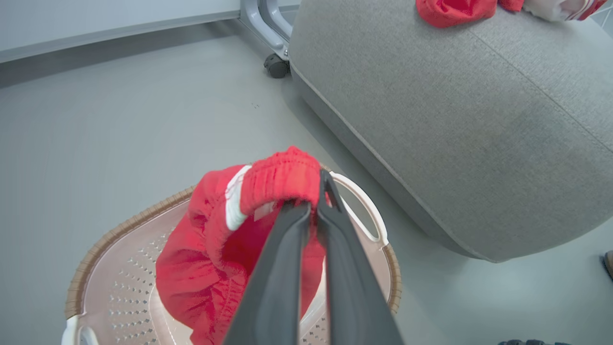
Does the camera see the basket at column 96, row 254 at a greater distance than the surface at column 380, row 174? No
Does the camera see the surface at column 367, row 45 at a greater distance than the seat at column 455, row 120? Yes
Camera-to-surface at column 146, row 122 range? 44 centimetres
depth of the surface at column 113, row 165 39 centimetres
From the camera, how far is the surface at column 51, row 93? 42 centimetres
So how far away from us is the surface at column 202, row 159 in this picture? 44 centimetres
So how far away from us is the surface at column 199, row 143 in this picture? 45 centimetres
